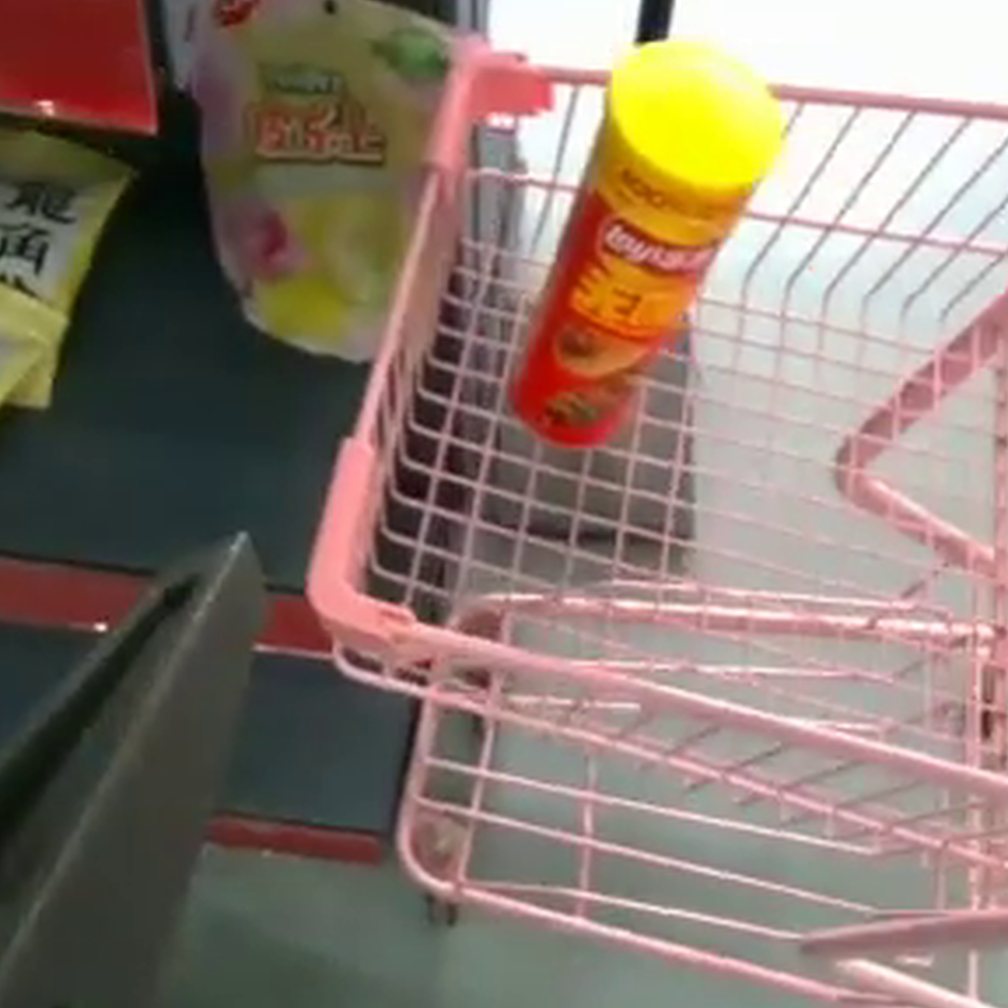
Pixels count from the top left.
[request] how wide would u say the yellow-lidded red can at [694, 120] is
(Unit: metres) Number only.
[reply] 0.059
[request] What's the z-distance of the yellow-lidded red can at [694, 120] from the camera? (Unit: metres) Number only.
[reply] 0.428
